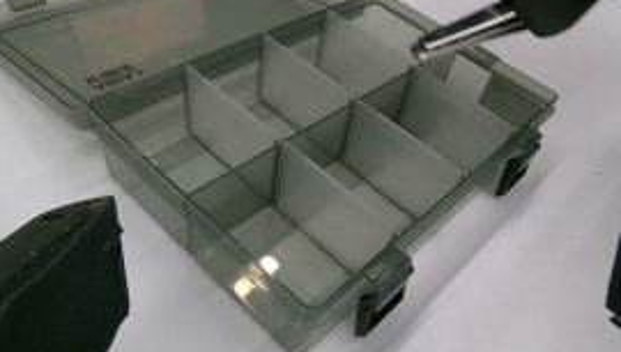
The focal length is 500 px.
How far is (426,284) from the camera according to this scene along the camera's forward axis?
21.9 cm

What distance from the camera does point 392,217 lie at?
243 mm

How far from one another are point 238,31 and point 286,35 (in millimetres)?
67

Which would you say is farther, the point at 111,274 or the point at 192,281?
the point at 192,281

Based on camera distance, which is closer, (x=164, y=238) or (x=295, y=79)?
(x=164, y=238)

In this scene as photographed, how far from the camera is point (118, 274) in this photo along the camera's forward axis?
0.281 ft

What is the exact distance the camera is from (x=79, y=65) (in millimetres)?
284

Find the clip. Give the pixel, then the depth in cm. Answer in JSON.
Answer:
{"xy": [463, 33], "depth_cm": 18.1}

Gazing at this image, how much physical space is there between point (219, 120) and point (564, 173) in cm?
20.1

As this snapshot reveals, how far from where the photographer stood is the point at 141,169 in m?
0.193

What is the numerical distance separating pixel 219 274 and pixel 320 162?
0.079 m

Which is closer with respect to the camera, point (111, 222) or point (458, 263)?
point (111, 222)

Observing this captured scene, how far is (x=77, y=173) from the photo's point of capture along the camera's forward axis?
9.26 inches

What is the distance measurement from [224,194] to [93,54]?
0.151 m

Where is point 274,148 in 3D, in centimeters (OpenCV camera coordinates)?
(-1.4, -1.1, 20.6)

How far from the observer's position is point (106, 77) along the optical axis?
25.7cm

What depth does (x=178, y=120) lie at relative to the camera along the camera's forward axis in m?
0.254

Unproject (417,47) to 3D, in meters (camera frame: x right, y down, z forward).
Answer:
(0.040, -0.048, 0.188)
